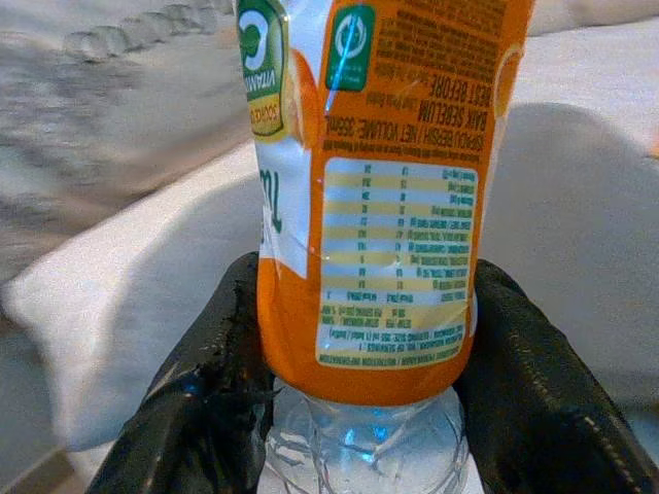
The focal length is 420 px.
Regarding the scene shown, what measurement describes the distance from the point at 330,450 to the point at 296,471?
0.01 m

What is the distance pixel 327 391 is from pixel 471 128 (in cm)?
4.4

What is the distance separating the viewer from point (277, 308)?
0.207 feet

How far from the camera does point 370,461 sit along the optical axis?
69 mm

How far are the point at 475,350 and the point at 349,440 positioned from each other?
0.03 metres

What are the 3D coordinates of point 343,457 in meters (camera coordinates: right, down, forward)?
(0.002, 0.035, 0.069)

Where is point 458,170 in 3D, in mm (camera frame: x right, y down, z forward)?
(18, -11, 60)

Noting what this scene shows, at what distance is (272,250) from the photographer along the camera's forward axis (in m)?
0.06

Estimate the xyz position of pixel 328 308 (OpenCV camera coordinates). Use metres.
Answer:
(0.000, 0.009, 0.060)

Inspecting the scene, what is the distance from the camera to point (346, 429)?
0.07 meters

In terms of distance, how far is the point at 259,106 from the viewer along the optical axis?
0.205 ft

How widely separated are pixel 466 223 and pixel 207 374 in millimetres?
42

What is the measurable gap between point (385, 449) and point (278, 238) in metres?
0.04

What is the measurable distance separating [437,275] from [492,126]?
2.4cm

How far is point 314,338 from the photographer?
0.06 m

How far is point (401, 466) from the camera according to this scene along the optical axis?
6.9cm

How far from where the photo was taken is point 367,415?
0.07 m

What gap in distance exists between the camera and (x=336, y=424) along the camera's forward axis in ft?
0.22
